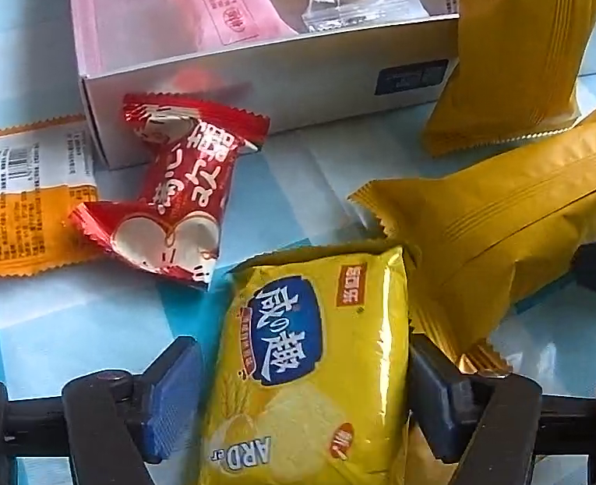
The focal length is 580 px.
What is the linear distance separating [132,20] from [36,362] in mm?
178

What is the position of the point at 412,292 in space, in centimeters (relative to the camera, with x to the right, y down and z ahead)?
(3.5, 1.6, 17.6)

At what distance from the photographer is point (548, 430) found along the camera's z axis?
0.090 meters

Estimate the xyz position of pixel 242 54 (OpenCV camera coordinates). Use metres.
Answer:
(-0.019, -0.064, 0.190)

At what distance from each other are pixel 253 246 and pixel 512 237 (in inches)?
3.40

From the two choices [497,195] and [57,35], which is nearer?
[497,195]

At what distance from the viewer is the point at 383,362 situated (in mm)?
133

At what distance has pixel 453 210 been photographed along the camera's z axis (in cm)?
17.2

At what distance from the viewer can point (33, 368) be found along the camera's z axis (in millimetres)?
166

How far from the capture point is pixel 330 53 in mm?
202

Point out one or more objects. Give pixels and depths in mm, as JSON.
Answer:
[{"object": "gold pouch", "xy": [517, 228], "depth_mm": 163}, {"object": "pink box", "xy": [225, 76], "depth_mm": 195}, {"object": "yellow cracker pack", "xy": [315, 387], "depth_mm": 133}, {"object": "pink bar", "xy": [225, 1], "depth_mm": 233}, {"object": "orange sachet", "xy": [30, 208], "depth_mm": 186}, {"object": "red candy pack", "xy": [178, 192], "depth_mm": 180}]

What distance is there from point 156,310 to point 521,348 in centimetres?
12.0

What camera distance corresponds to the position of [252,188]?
0.703 ft

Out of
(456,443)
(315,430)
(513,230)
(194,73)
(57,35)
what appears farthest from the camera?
(57,35)

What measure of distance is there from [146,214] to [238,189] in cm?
4.6

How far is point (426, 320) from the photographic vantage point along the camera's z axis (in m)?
0.172

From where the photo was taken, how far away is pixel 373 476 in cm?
12.0

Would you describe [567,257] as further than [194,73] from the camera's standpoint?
No
